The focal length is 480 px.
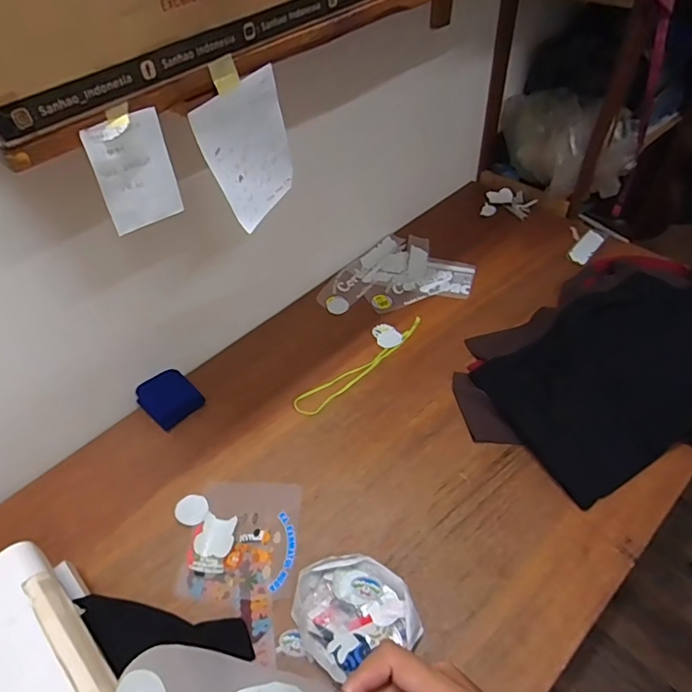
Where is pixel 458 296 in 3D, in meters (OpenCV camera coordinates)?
(0.279, -0.119, 1.223)

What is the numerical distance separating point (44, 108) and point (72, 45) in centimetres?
5.5

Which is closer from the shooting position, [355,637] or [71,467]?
[355,637]

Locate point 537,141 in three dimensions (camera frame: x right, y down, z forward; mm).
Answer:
(503, -532, 1330)

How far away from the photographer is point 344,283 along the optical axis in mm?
1284

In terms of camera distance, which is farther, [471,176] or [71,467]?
[471,176]

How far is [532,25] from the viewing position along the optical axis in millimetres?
1282

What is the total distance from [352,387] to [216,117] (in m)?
0.63

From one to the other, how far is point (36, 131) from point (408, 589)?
734 millimetres

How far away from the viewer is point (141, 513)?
34.00 inches

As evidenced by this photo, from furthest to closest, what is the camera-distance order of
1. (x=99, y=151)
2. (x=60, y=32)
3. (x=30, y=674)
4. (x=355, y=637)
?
(x=355, y=637)
(x=30, y=674)
(x=99, y=151)
(x=60, y=32)

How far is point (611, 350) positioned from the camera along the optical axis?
109.3cm

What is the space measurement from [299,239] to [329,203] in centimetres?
13.9

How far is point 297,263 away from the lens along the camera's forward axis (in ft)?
4.08

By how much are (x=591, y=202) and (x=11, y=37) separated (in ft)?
7.06

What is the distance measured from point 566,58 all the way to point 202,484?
4.536ft

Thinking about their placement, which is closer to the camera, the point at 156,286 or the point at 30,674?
the point at 30,674

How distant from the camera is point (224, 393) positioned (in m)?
1.07

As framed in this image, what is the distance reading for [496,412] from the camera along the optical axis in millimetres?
960

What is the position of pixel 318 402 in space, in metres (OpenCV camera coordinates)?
(-0.060, 0.123, 1.016)

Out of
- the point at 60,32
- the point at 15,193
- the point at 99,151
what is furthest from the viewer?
the point at 15,193

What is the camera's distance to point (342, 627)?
71.3cm

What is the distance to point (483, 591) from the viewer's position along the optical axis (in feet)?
2.47
